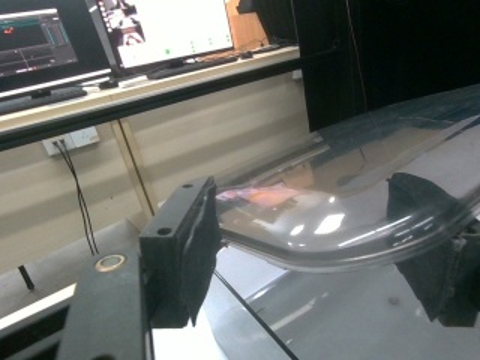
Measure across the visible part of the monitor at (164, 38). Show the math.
Actual span ≈ 62.9 cm
Edges: (101, 38), (231, 38)
Span in pixels = 231 − 101 = 130 px
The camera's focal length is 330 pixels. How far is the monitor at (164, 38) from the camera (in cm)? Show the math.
Depth = focal length × actual span ÷ span in pixels = 330 × 62.9 ÷ 130 = 159.7 cm
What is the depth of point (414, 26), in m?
1.206
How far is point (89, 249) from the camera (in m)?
1.629
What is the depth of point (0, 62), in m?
1.267
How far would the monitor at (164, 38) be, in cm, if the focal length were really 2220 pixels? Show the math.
Depth = focal length × actual span ÷ span in pixels = 2220 × 62.9 ÷ 130 = 1074.1 cm
